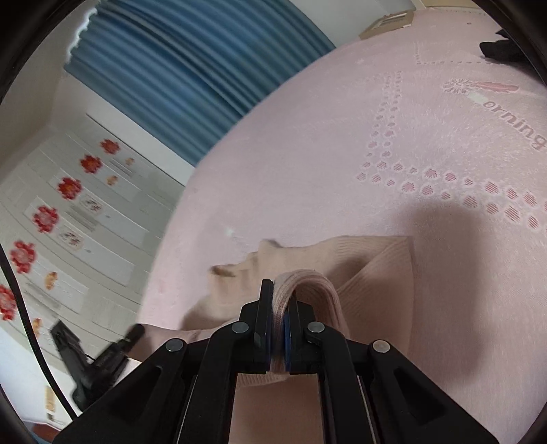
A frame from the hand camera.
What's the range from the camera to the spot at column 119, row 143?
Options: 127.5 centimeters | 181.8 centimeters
181.8 centimeters
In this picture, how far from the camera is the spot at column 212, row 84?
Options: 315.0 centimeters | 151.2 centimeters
151.2 centimeters
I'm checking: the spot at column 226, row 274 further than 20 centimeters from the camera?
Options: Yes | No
Yes
